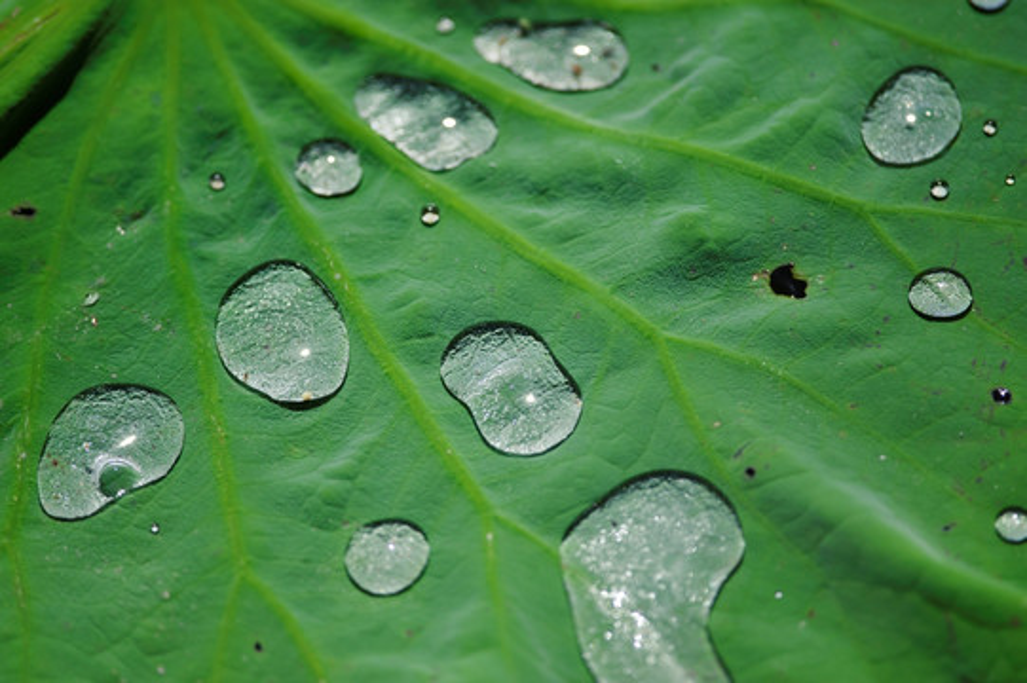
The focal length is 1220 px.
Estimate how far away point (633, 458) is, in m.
0.093
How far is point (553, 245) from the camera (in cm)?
9.8
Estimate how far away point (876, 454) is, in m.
0.093
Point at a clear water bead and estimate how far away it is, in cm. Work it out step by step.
Pixel: (557, 52)
Endpoints: (475, 42), (627, 63)
Apparent span = sqrt((627 - 475)**2 + (63 - 42)**2) = 153 px
True span ~ 1.3 cm
Distance = focal length * true span / apparent span = 1220 * 1.3 / 153 = 10.4 cm
